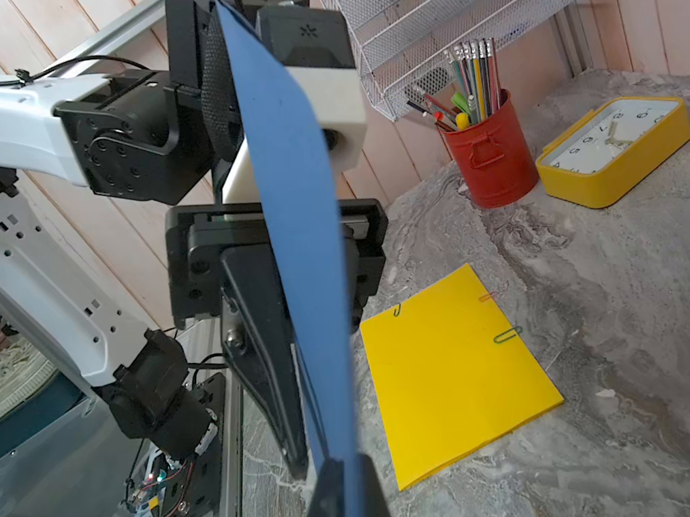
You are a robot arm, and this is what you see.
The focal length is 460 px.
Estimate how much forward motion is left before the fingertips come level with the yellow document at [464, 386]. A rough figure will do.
about 0.25 meters
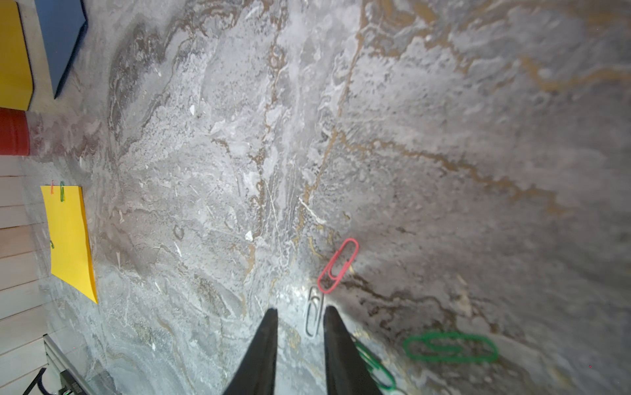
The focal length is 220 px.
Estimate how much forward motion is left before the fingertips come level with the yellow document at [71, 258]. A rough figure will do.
about 0.20 meters
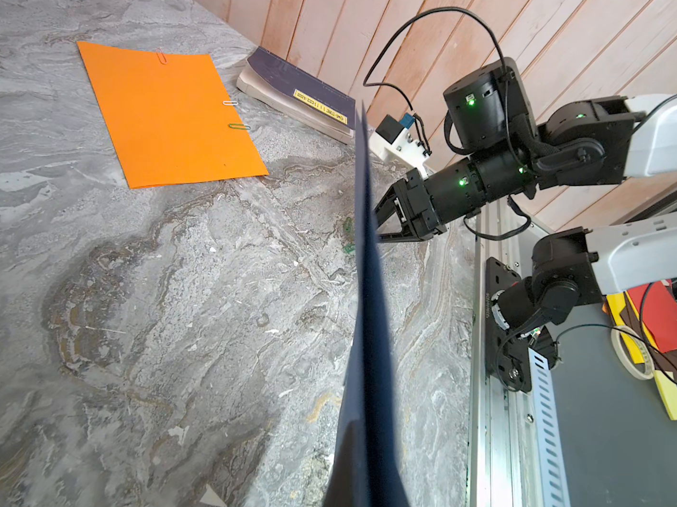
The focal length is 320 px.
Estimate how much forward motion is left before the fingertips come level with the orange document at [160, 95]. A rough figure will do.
about 0.37 meters
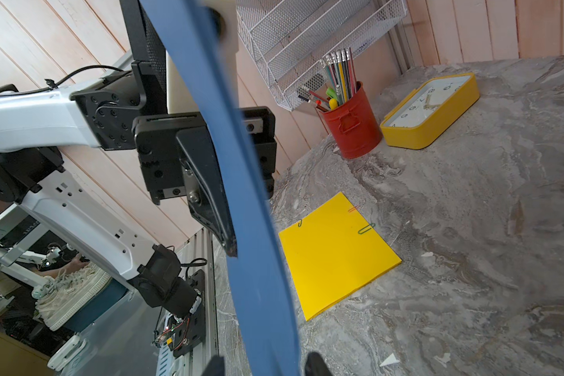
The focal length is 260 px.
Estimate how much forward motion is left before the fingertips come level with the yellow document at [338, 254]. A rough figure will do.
about 0.29 meters
